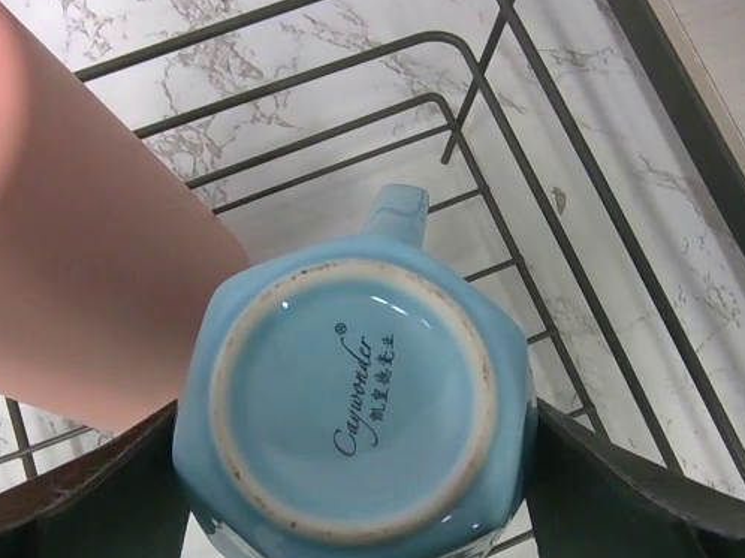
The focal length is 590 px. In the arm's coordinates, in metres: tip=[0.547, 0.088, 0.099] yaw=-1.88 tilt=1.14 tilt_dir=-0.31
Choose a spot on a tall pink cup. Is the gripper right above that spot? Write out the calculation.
Tall pink cup: at (59, 264)
Going straight down, the gripper lands at: (359, 413)
Offset right in the image ≈ -0.052 m
Offset up in the image ≈ 0.019 m
Image right, in the arm's axes = (cos(yaw), sin(yaw)) = (cos(-1.88), sin(-1.88)) = (-0.304, -0.953)
Image up, in the arm's axes = (-sin(yaw), cos(yaw)) = (0.953, -0.304)
Move = offset right × image right + offset up × image up = -0.052 × (-0.304, -0.953) + 0.019 × (0.953, -0.304) = (0.034, 0.044) m
Goal = tip + move = (0.547, 0.088) + (0.034, 0.044) = (0.581, 0.132) m
Length of the move = √(0.034² + 0.044²) = 0.056 m
Lined up (within 0.02 m)? 0.056 ≥ 0.02, so no
